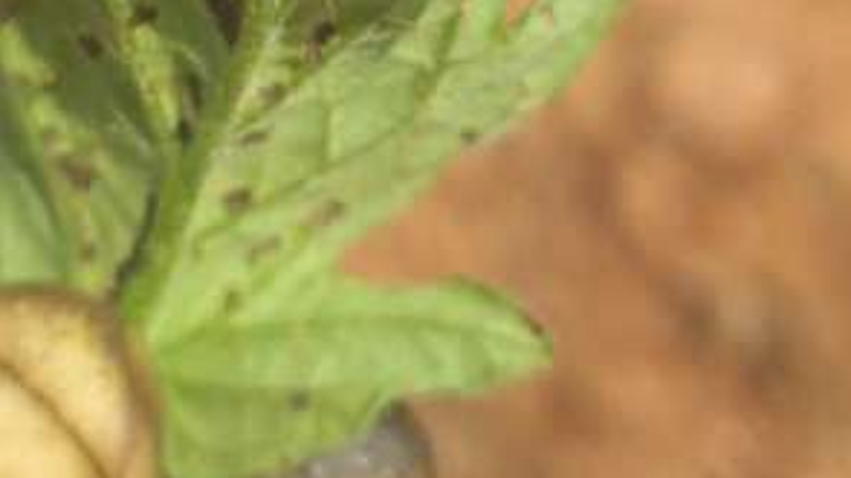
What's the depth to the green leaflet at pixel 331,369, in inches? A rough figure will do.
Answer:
It's about 9 inches away.
